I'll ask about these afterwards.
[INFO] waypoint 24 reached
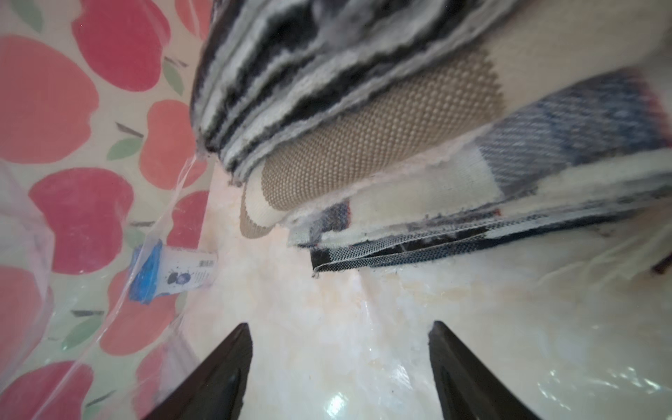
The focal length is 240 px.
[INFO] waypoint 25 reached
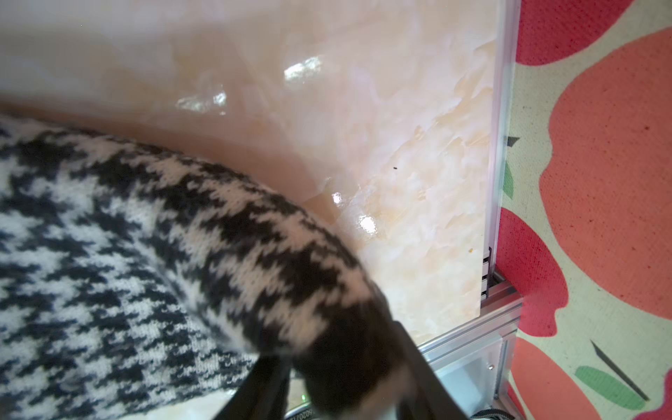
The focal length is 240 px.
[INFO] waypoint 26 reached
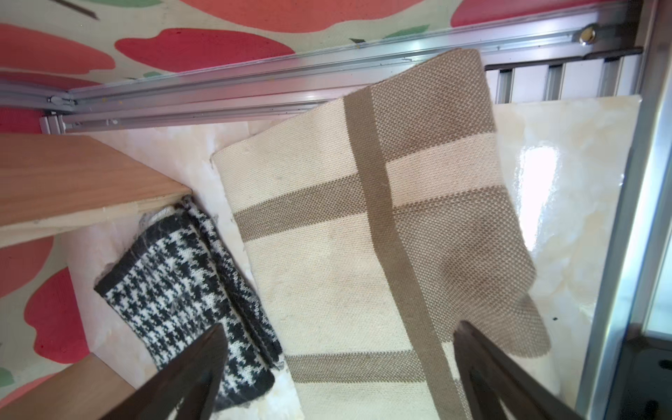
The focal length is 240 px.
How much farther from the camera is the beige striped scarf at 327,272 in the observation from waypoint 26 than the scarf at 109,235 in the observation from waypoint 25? 10.7 cm
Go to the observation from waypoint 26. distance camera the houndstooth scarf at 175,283 approximately 25.6 cm
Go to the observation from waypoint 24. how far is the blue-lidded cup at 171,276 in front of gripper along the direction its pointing approximately 22.6 cm
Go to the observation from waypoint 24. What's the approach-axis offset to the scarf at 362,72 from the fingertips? approximately 2.2 cm
